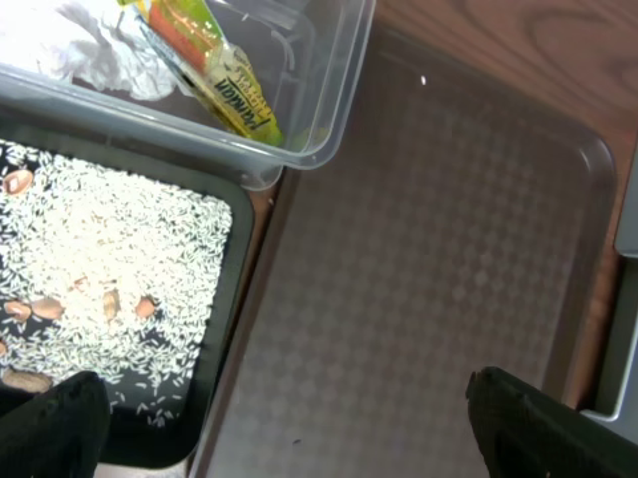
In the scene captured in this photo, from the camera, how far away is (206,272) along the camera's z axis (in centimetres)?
30.4

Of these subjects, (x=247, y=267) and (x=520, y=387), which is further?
(x=247, y=267)

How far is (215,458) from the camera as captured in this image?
0.998 feet

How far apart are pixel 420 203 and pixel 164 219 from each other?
0.204m

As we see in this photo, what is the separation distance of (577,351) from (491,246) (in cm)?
13.0

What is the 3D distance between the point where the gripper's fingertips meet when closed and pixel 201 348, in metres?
0.225

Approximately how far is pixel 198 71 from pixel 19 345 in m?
0.215

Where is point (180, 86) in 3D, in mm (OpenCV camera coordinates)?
(-93, -102, 282)

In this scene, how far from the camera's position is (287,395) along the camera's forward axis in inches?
12.74

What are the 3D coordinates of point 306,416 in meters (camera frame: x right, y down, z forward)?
(-0.010, 0.135, 0.328)

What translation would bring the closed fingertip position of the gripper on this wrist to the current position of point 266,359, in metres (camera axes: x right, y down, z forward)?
(-0.031, 0.055, 0.223)

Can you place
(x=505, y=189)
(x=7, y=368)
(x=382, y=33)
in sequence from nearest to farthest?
(x=7, y=368) → (x=382, y=33) → (x=505, y=189)

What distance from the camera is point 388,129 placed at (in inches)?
13.98

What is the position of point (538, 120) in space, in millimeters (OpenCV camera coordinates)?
(197, -107, 402)

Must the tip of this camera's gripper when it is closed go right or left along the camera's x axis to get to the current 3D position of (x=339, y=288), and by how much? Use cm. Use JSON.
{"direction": "right", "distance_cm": 2.4}

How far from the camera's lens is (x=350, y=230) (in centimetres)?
34.3

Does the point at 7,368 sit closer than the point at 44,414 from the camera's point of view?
No

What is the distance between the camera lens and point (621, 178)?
441 mm

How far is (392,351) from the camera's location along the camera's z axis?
354 millimetres

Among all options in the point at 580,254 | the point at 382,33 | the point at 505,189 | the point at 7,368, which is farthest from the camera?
the point at 580,254

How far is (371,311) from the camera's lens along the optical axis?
1.141 ft

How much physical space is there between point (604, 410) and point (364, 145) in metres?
0.320

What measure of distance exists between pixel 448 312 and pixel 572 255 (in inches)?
5.55

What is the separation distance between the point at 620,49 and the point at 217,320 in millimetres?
461

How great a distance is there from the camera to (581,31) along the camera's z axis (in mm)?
428

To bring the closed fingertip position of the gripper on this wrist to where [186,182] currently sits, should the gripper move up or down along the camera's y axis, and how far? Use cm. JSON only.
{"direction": "up", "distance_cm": 7.4}

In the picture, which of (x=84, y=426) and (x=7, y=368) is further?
(x=7, y=368)
